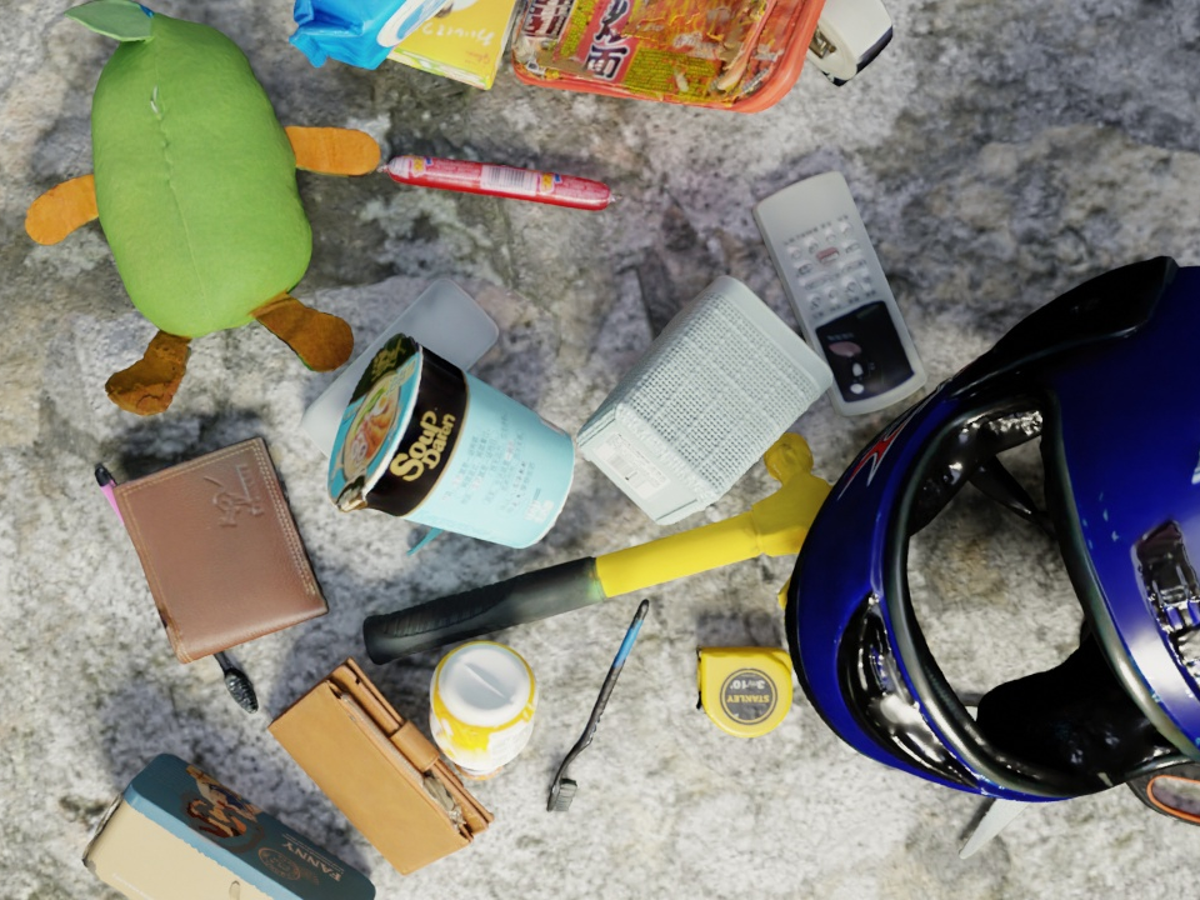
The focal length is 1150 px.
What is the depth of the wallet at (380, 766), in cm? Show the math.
Edges: (310, 688), (456, 852)
Physical span across the line of sight ≈ 13.5 cm
Span in the image = √((456 − 310)² + (852 − 688)²) = 220 px
Distance from the camera = focal length × physical span ÷ span in the image = 1150 × 13.5 ÷ 220 = 70.6 cm
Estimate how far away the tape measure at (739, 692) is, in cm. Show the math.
Edges: (697, 690), (793, 690)
Physical span across the line of sight ≈ 6.0 cm
Span in the image = 793 − 697 = 96 px
Distance from the camera = focal length × physical span ÷ span in the image = 1150 × 6.0 ÷ 96 = 71.9 cm
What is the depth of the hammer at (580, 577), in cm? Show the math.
Edges: (370, 660), (814, 465)
Physical span across the line of sight ≈ 29.5 cm
Span in the image = √((814 − 370)² + (660 − 465)²) = 485 px
Distance from the camera = focal length × physical span ÷ span in the image = 1150 × 29.5 ÷ 485 = 69.9 cm
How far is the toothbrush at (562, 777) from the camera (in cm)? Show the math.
Edges: (641, 601), (557, 812)
Physical span across the line of sight ≈ 13.6 cm
Span in the image = √((641 − 557)² + (812 − 601)²) = 227 px
Distance from the camera = focal length × physical span ÷ span in the image = 1150 × 13.6 ÷ 227 = 68.9 cm
